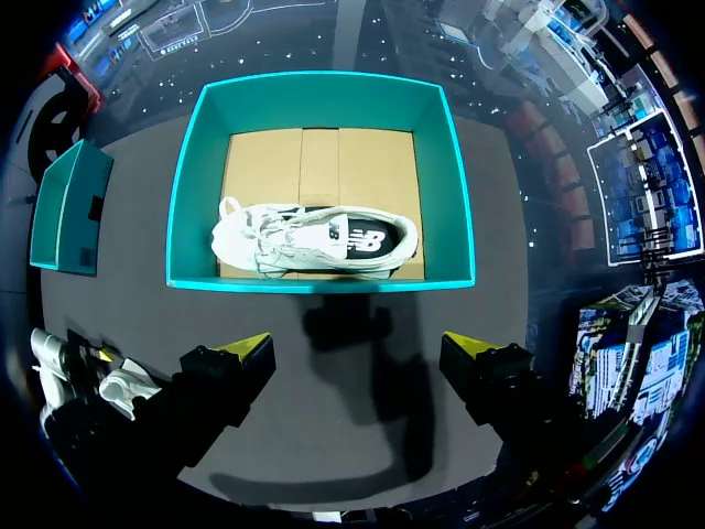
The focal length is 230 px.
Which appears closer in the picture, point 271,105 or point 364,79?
point 364,79

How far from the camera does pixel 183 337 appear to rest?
1.053 feet

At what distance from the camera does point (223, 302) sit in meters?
0.341

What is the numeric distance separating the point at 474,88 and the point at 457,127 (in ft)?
0.656

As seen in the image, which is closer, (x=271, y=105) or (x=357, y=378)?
(x=271, y=105)

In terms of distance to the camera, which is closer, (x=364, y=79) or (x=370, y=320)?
(x=364, y=79)

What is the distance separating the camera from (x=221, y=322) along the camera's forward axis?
33.7cm

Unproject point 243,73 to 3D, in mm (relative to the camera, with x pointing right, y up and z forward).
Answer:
(-271, 432, 384)

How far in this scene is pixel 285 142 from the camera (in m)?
0.373

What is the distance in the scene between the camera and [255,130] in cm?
36.3

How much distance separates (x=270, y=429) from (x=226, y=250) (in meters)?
0.335

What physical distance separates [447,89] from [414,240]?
475mm

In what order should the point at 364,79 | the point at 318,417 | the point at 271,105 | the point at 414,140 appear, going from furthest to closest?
the point at 414,140, the point at 318,417, the point at 271,105, the point at 364,79

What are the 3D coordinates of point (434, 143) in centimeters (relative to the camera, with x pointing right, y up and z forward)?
(12.1, 17.3, 32.4)

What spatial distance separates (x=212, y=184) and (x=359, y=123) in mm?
278

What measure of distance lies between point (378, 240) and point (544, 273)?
0.455 meters

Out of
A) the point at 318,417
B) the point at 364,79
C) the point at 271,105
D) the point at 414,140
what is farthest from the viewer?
the point at 414,140

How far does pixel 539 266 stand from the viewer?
44.0cm

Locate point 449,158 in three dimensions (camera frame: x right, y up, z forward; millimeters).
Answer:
(127, 132, 286)

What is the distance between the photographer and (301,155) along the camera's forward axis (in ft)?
1.231

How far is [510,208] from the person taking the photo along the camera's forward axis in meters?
0.440

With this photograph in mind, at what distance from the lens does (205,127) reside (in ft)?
0.852

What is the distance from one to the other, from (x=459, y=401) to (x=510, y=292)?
254 millimetres
